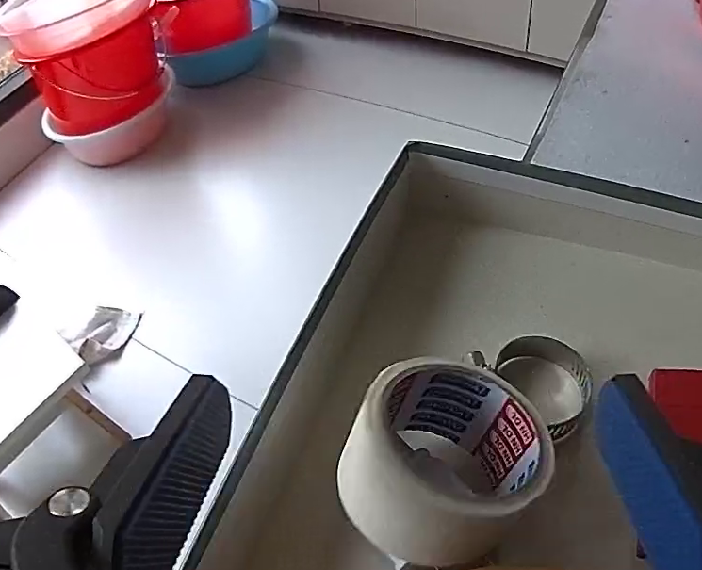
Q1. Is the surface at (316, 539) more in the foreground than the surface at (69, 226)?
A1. yes

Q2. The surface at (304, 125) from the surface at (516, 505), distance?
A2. It comes to 1163 millimetres.

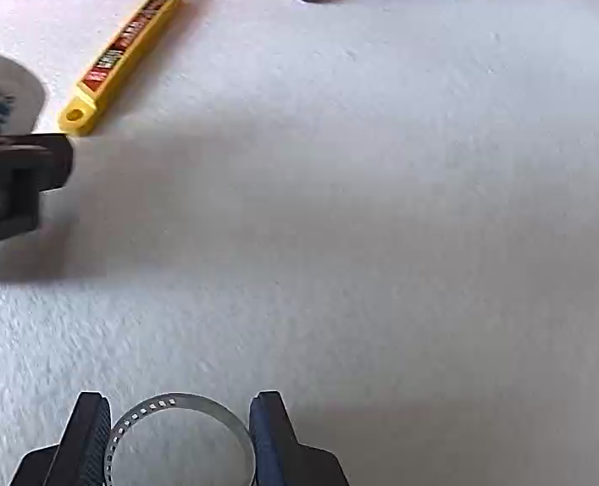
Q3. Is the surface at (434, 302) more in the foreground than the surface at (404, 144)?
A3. yes

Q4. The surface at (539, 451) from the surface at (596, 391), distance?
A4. It comes to 28 millimetres.

